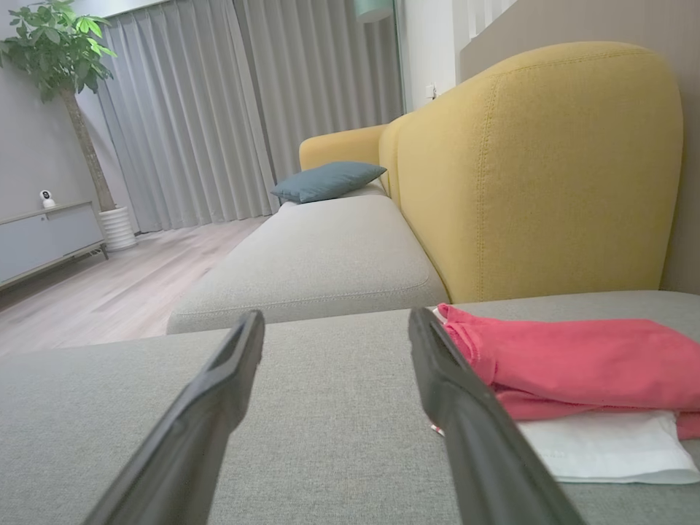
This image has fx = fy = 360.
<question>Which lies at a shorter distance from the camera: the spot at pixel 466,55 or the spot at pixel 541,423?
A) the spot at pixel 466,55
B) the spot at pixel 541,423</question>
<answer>B) the spot at pixel 541,423</answer>
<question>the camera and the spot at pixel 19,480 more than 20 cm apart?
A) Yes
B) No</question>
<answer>A) Yes</answer>
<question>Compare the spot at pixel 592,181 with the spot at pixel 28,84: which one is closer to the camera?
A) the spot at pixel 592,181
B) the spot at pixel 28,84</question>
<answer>A) the spot at pixel 592,181</answer>
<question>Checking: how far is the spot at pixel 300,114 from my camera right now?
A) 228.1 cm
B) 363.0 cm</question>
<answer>B) 363.0 cm</answer>
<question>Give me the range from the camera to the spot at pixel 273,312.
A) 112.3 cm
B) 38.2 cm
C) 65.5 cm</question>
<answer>C) 65.5 cm</answer>
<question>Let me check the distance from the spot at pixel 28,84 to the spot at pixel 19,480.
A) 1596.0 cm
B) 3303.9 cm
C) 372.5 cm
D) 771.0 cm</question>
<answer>C) 372.5 cm</answer>
